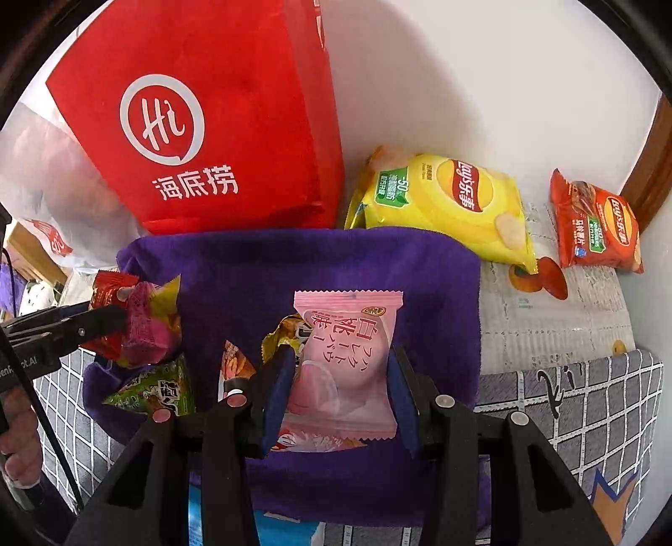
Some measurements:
### Does the camera see the pink snack packet at [349, 361] at a greater distance than the surface at [192, 208]?
no

### The surface at [371, 297] further away than the surface at [429, 444]?
yes

### Please tell me the depth of the surface at [430, 274] as seen from the camera. In m, please. Number only.
0.186

### Depth of the surface at [169, 205] minus depth of the surface at [181, 422] (m)? Number only.
0.138

### At what distance from the camera does the surface at [272, 168] appear (m)? Number only.
0.162

